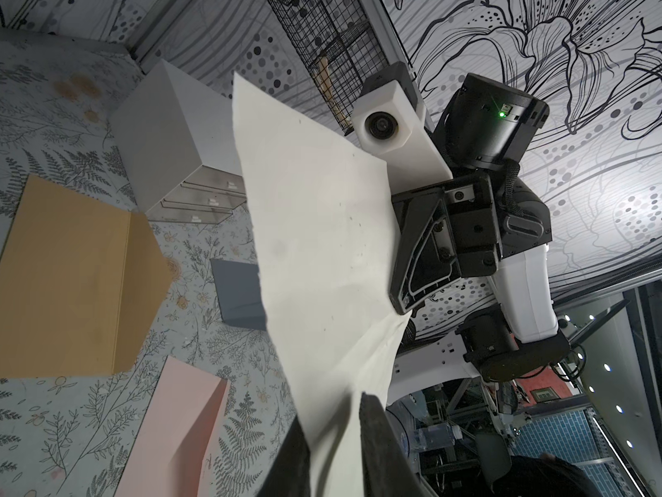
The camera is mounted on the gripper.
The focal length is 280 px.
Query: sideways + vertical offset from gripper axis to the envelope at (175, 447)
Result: left: 20.0 centimetres and down: 27.5 centimetres
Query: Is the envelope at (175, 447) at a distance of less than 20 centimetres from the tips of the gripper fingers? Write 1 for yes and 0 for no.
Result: 0
